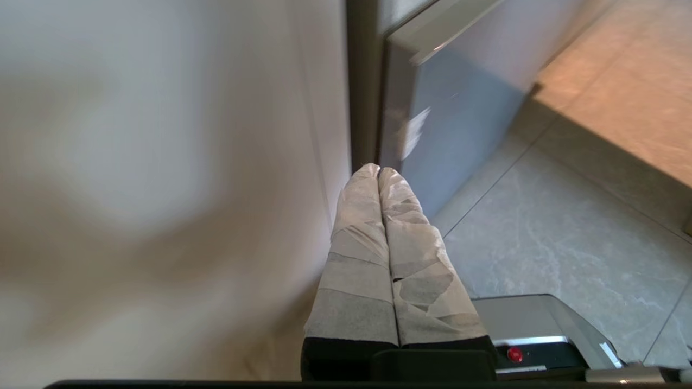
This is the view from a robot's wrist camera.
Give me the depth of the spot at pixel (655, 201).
About 114.8 centimeters.
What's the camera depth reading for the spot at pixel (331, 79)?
About 41.2 centimeters.
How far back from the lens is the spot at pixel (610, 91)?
About 135.0 centimeters.
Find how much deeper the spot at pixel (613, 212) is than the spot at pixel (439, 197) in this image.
About 15.1 centimeters.
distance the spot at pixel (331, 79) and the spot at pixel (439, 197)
About 65.1 centimeters.
